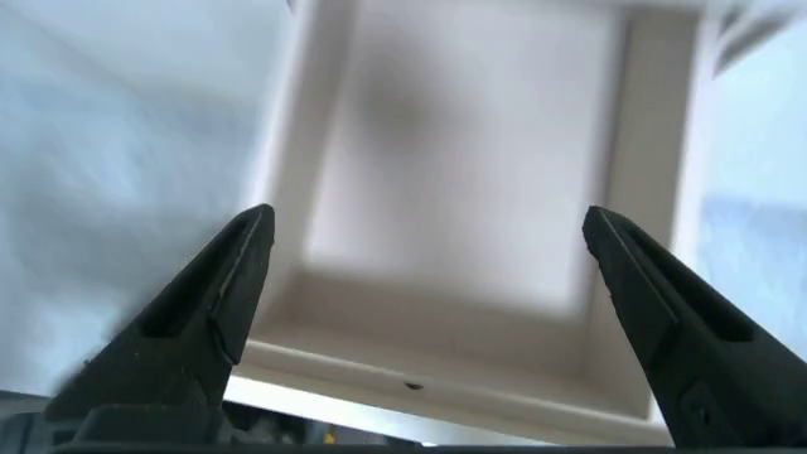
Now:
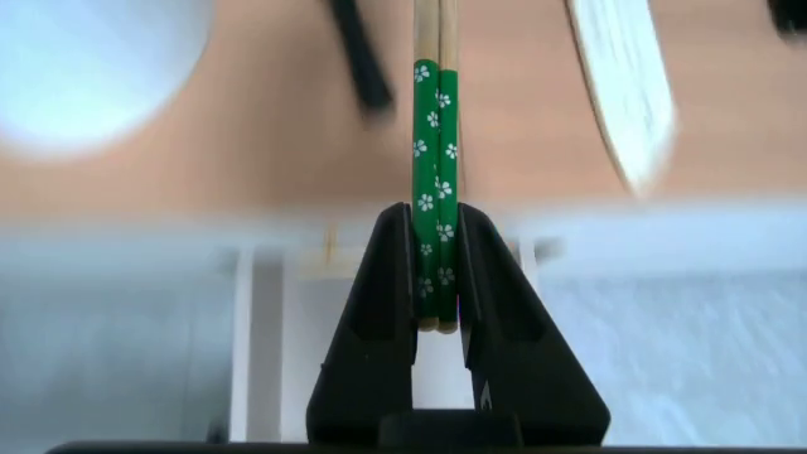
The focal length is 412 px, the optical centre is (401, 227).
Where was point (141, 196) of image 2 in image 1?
out of view
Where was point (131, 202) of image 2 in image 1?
out of view
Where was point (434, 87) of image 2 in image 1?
out of view
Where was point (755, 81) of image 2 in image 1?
out of view
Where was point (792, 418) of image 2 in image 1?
out of view
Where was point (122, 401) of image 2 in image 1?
[143, 215]
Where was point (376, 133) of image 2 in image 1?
out of view
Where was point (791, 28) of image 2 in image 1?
out of view
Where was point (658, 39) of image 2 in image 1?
out of view
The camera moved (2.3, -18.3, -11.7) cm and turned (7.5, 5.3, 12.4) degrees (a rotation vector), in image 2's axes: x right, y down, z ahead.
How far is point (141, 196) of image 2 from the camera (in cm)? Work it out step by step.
Same point in image 1: out of view, so can't triangulate
Depth ~ 22.2 cm
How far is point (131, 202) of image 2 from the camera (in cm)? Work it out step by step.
Same point in image 1: out of view, so can't triangulate
Depth ~ 22.1 cm
